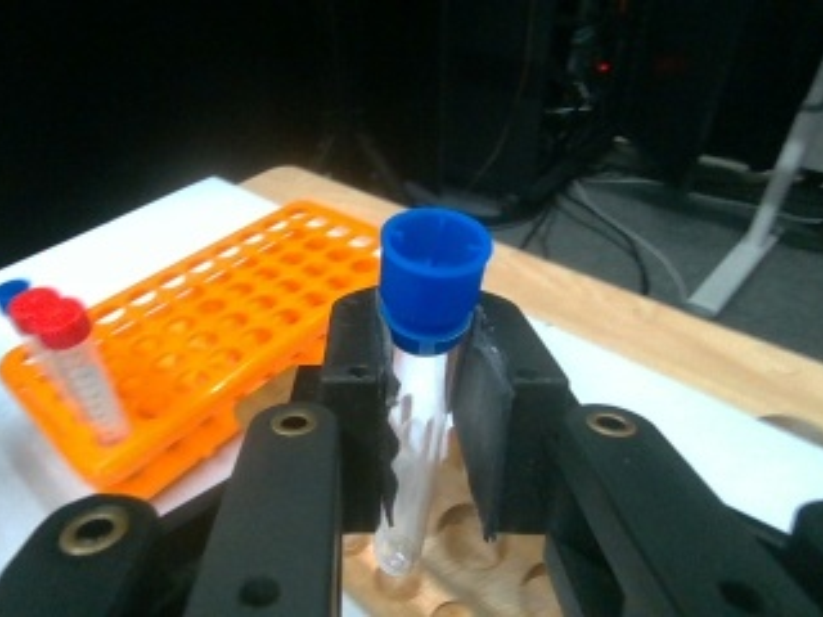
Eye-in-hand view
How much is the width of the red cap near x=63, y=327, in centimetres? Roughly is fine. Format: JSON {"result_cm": 2}
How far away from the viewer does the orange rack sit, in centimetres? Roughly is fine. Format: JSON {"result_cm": 33}
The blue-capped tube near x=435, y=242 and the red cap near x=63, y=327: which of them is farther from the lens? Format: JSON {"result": "red cap"}
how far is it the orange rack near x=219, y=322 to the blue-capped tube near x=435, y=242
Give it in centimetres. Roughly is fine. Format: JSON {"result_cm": 28}
